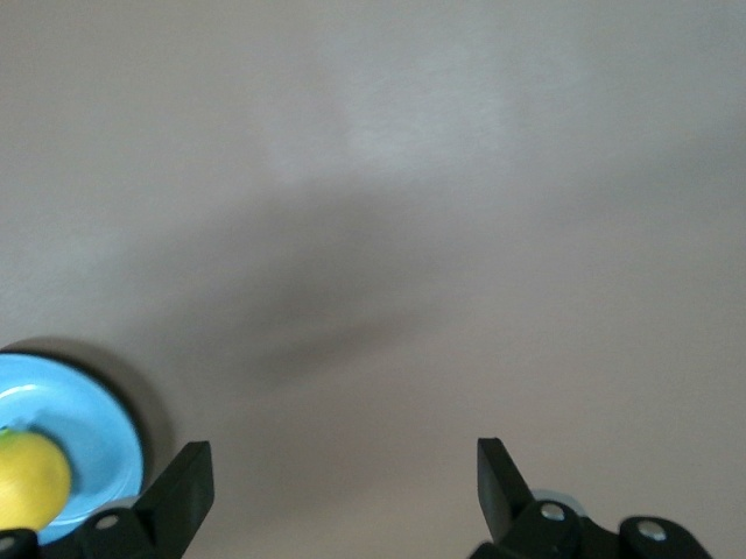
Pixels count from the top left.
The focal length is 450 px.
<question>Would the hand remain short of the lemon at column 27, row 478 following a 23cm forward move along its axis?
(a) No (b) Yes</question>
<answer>a</answer>
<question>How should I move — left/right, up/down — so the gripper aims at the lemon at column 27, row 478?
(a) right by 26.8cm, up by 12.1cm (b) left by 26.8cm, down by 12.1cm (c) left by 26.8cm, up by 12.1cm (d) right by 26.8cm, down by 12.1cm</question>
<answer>b</answer>
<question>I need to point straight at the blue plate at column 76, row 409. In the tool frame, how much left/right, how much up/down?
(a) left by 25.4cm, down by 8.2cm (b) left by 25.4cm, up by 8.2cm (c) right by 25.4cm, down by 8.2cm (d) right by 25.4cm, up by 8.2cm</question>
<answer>a</answer>
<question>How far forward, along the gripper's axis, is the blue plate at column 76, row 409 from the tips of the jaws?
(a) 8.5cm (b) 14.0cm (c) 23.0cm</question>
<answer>c</answer>
